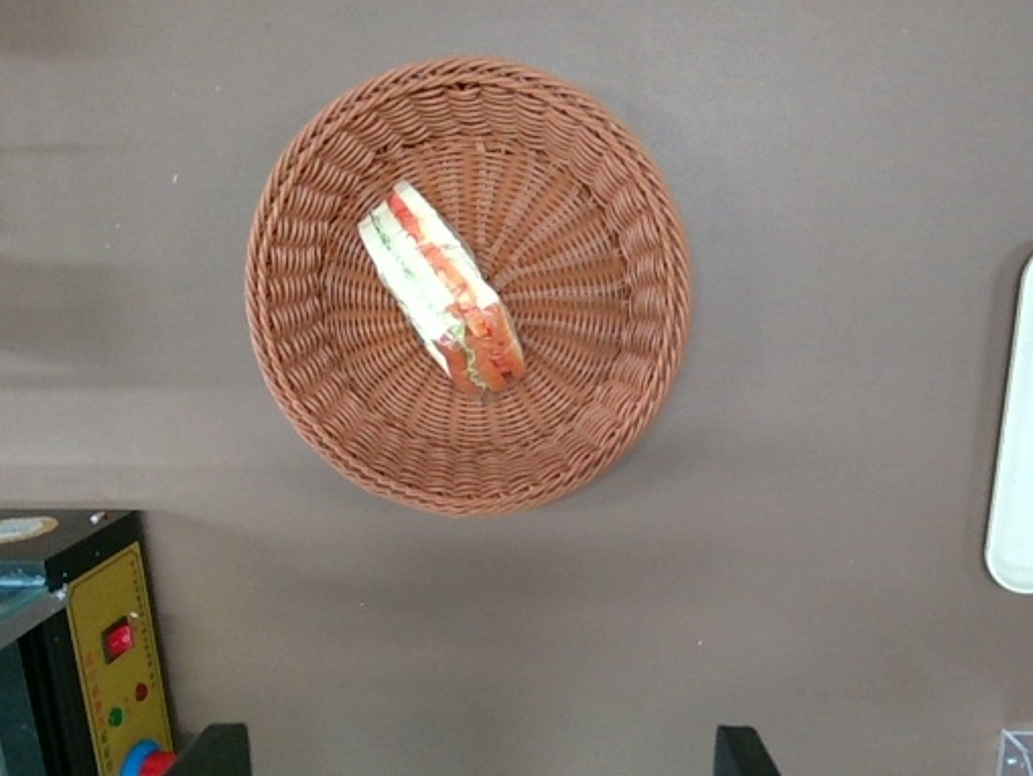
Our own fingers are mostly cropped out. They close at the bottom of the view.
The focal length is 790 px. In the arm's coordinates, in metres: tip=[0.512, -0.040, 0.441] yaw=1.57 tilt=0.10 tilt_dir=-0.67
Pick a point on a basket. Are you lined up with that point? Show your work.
Basket: at (571, 293)
Where the gripper would land: (561, 418)
Offset right in the picture: about 0.007 m
Offset up in the picture: about 0.088 m
Picture right, in the arm's axes = (cos(yaw), sin(yaw)) = (cos(1.57), sin(1.57)) = (0.001, 1.000)
Picture up, in the arm's axes = (-sin(yaw), cos(yaw)) = (-1.000, 0.001)
Move = offset right * picture right + offset up * picture up = 0.007 * (0.001, 1.000) + 0.088 * (-1.000, 0.001) = (-0.088, 0.007) m
Goal = tip + move = (0.512, -0.040) + (-0.088, 0.007) = (0.424, -0.033) m
Distance to move = sqrt((-0.088)^2 + 0.007^2) = 0.088 m
Lined up (within 0.02 m)? 0.088 >= 0.02, so no
